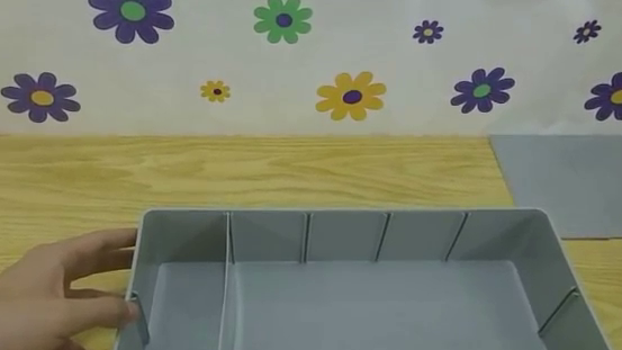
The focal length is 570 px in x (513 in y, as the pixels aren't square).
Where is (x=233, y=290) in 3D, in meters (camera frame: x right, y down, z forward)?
(-0.062, 0.103, 0.464)

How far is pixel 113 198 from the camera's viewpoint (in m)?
0.527

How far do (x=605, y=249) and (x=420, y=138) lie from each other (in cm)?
20.7

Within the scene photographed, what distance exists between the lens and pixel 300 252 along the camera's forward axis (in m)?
0.476

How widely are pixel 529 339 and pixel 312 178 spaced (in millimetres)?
241

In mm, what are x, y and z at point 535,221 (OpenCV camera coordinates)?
(181, 41, 467)

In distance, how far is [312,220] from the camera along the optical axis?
44.7cm

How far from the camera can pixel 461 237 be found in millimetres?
485

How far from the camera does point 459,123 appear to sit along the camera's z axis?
1.994 ft

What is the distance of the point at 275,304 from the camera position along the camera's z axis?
459 mm

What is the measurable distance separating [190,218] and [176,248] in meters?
0.042

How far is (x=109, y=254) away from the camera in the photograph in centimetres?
39.7

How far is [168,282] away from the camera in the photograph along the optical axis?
0.469m

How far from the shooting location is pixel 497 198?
1.841ft

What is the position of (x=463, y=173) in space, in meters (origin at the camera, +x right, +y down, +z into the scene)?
(0.154, -0.001, 0.582)
